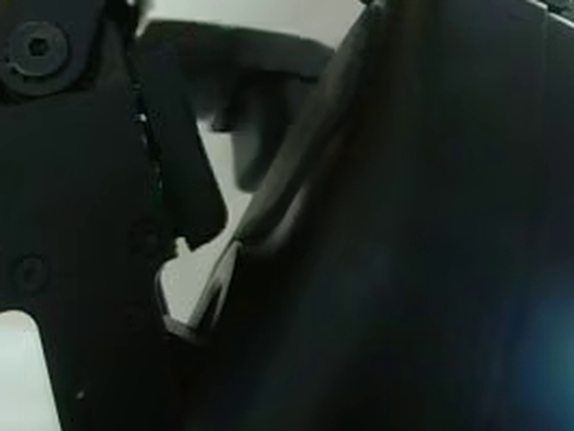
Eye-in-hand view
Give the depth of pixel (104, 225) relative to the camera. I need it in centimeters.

7.3

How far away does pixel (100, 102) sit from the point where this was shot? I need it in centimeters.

7.4

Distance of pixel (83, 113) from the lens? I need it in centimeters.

7.3

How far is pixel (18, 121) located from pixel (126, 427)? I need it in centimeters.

3.6

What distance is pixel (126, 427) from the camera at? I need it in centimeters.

7.2

